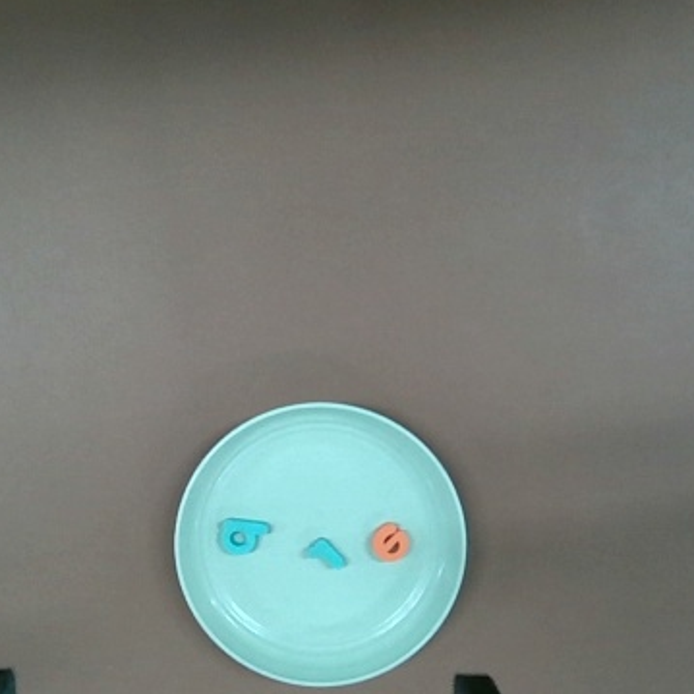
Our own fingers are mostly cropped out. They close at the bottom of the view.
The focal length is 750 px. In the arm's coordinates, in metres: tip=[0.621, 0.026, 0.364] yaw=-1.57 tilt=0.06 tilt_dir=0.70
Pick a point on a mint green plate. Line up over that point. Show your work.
Mint green plate: pixel (331, 472)
Where the gripper would land: (291, 467)
Gap right in the picture ≈ 0.028 m
Gap up in the picture ≈ -0.004 m
Picture right, in the arm's axes = (cos(yaw), sin(yaw)) = (cos(-1.57), sin(-1.57)) = (0.001, -1.000)
Picture up, in the arm's axes = (-sin(yaw), cos(yaw)) = (1.000, 0.001)
Move = gap right * picture right + gap up * picture up = 0.028 * (0.001, -1.000) + (-0.004) * (1.000, 0.001) = (-0.004, -0.028) m
Goal = tip + move = (0.621, 0.026) + (-0.004, -0.028) = (0.617, -0.002) m
Length of the move = sqrt((-0.004)^2 + (-0.028)^2) = 0.028 m
Lined up before the move (within 0.02 m)? 0.028 >= 0.02, so no
